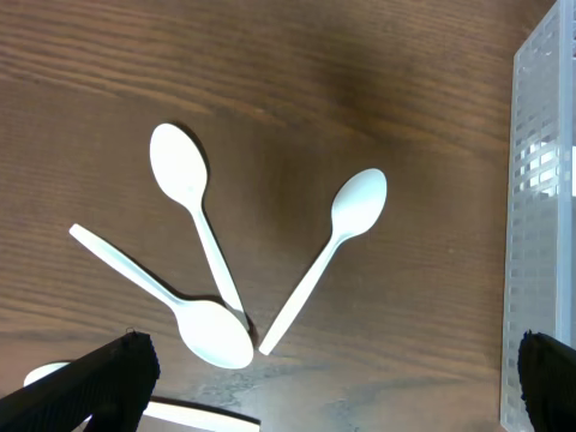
The white handle at 299,295 lies roughly 8.2 in from the fingertips.
Counting only the direction the gripper points, the white plastic spoon at 360,198 is ahead of the jaw tips by 8.6 in.
The lateral move that lines the hand up with the white plastic spoon at 360,198 is 0.9 in right.
